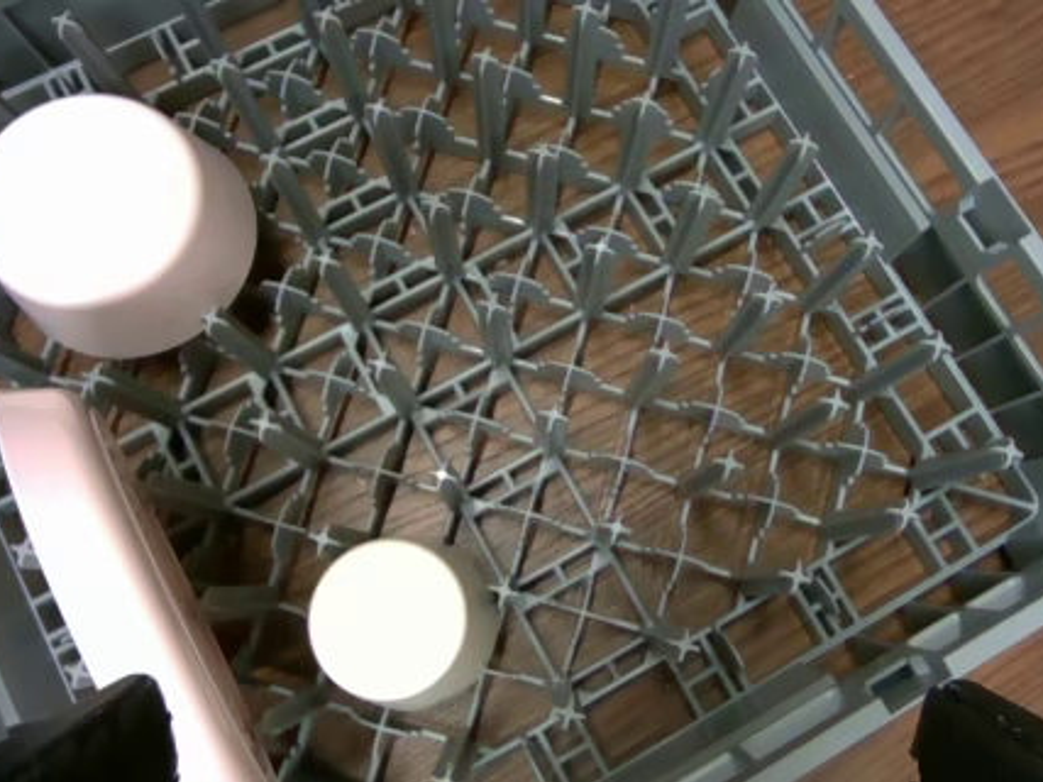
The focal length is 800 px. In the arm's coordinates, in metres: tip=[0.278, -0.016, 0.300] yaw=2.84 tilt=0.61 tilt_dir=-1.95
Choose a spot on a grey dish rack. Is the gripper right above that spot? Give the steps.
Grey dish rack: at (597, 362)
Spot straight below the gripper: (518, 616)
Error right in the image ≈ 0.040 m
Error up in the image ≈ 0.130 m
Image right, in the arm's axes = (cos(yaw), sin(yaw)) = (cos(2.84), sin(2.84)) = (-0.955, 0.297)
Image up, in the arm's axes = (-sin(yaw), cos(yaw)) = (-0.297, -0.955)
Move = error right × image right + error up × image up = 0.040 × (-0.955, 0.297) + 0.130 × (-0.297, -0.955) = (-0.077, -0.112) m
Target = tip + move = (0.278, -0.016) + (-0.077, -0.112) = (0.201, -0.128) m
Length of the move = √((-0.077)² + (-0.112)²) = 0.136 m
Lined up (within 0.02 m)? 0.136 ≥ 0.02, so no
